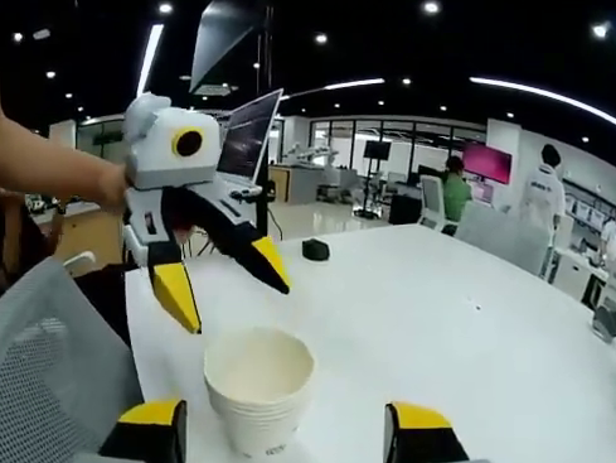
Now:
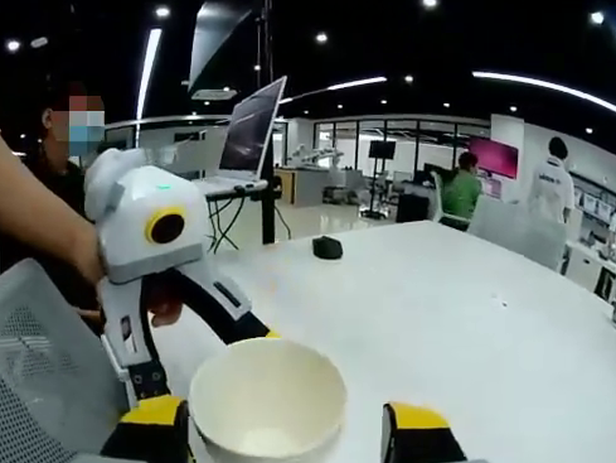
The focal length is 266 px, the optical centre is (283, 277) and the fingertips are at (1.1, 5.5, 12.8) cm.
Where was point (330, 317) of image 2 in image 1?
[316, 313]
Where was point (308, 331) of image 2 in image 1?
[295, 327]
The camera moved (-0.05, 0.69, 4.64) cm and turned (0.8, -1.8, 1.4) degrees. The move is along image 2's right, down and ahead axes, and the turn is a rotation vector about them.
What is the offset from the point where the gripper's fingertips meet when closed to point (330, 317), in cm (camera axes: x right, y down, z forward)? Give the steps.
In image 1: (316, 313)
Lens distortion: small
Without the rotation = (316, 313) rotated by (-0.8, 1.8, -1.4) degrees = (326, 316)
Shift in x = 326 - 330 = -4 px, too small to triangulate
Depth by eye ≈ 37.1 cm
Right of the camera ≈ 6.8 cm
Down from the camera ≈ 5.6 cm
From the fingertips = (right, down, depth) - fingertips = (6.8, 5.6, 37.1) - (1.1, 5.5, 12.8) = (5.7, 0.1, 24.3) cm
Between the fingers? no
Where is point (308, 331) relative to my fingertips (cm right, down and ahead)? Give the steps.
In image 1: (295, 327)
Lens distortion: small
Without the rotation = (295, 327) rotated by (-0.8, 1.8, -1.4) degrees = (305, 331)
Shift in x = 305 - 308 = -3 px, too small to triangulate
Depth by eye ≈ 34.2 cm
Right of the camera = (x - centre x) * depth / focal length = (308 - 283) * 34.2 / 266 = 3.2 cm
Down from the camera = (y - centre y) * depth / focal length = (331 - 277) * 34.2 / 266 = 6.9 cm
From the fingertips = (right, down, depth) - fingertips = (3.2, 6.9, 34.2) - (1.1, 5.5, 12.8) = (2.1, 1.4, 21.4) cm
Between the fingers? no
